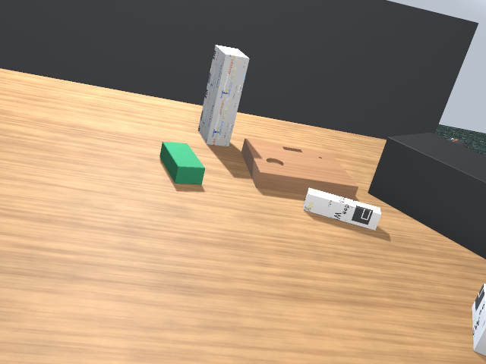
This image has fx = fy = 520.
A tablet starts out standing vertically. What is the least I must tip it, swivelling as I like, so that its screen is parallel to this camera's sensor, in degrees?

23

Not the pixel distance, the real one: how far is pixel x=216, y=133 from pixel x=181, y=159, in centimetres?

16.4

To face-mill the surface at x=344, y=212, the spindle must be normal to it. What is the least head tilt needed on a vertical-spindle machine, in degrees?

90

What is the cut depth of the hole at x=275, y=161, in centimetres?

0.5

